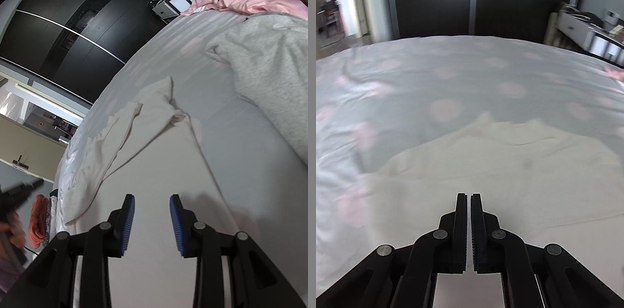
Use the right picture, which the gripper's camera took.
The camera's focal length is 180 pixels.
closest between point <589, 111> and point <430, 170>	point <430, 170>
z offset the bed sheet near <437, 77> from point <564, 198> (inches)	6.8
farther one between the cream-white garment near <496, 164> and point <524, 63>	point <524, 63>
